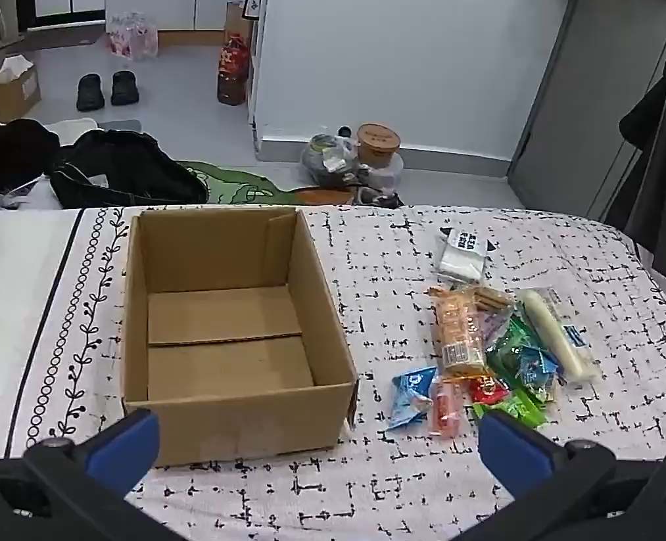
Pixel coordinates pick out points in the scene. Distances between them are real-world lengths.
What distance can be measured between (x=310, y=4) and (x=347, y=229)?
101.7cm

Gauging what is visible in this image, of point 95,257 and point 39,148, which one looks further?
point 39,148

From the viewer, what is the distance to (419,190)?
1.599m

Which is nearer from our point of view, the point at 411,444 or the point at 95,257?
the point at 411,444

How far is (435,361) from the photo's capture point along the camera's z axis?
468 mm

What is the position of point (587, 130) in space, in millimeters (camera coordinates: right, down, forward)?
(790, -443, 1330)

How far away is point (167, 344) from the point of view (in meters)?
0.425

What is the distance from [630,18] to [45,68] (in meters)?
2.498

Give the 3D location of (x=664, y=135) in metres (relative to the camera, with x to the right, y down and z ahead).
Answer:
(0.522, -0.220, 0.620)

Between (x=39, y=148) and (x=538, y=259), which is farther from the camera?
(x=39, y=148)

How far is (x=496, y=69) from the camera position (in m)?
1.483

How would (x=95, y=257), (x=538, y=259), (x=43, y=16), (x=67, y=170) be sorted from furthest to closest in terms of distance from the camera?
(x=43, y=16) → (x=67, y=170) → (x=538, y=259) → (x=95, y=257)

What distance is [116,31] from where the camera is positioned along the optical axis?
2089mm

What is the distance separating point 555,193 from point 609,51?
515 millimetres

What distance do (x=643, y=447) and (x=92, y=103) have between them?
1976 millimetres

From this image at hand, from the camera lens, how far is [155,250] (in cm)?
44.0

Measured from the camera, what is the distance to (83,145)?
1.090 metres

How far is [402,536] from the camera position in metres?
0.322

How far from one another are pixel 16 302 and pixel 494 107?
1578mm

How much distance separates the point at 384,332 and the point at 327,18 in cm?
117.5

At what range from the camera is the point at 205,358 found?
424 millimetres

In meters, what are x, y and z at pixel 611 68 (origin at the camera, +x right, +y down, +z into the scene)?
(0.825, -0.607, 1.189)

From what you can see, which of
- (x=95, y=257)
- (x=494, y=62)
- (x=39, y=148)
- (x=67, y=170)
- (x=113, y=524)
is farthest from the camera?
(x=494, y=62)
